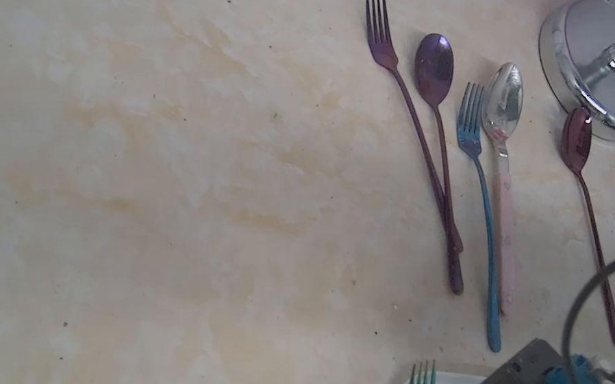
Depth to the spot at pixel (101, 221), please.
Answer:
roughly 253 mm
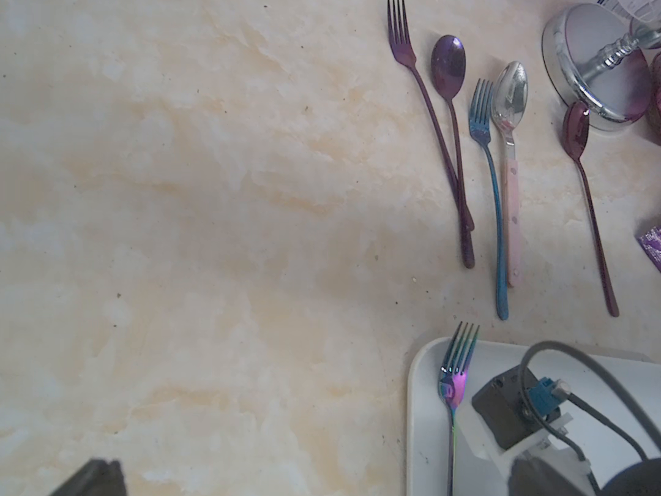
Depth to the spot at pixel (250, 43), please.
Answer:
roughly 307 mm
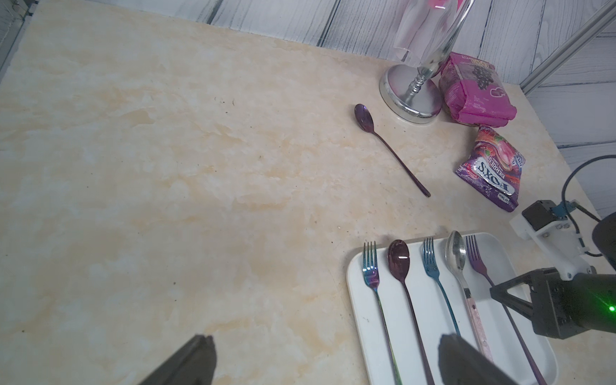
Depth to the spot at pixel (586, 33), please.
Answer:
roughly 583 mm
